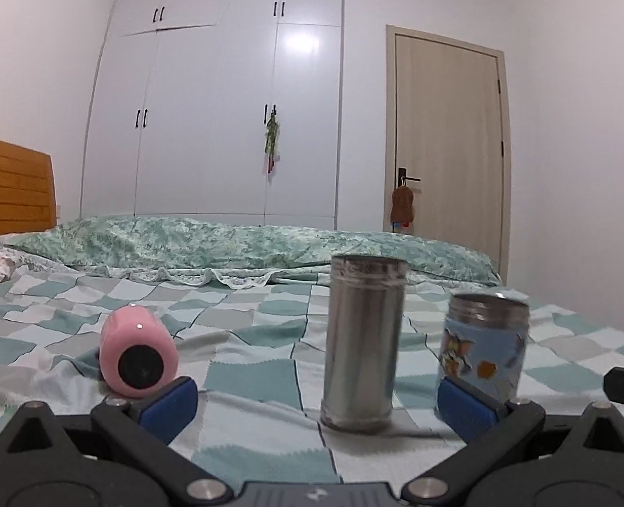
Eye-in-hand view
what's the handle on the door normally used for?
it's used for opening and closing the door.

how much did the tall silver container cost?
can't tell its price from a photo

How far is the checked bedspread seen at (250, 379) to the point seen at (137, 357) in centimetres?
12.8 cm

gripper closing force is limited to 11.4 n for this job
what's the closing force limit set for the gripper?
the closing force limit is 11.4 n.

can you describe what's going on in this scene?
a gripper with blue pads is facing a bed with a checked cover, where a shiny pink rounded object, a tall metal container and a shorter blue one with a cartoon picture are standing. behind them is a rumpled green and white leafy cover, with tall white cupboards and a light wooden door at the back of the room.

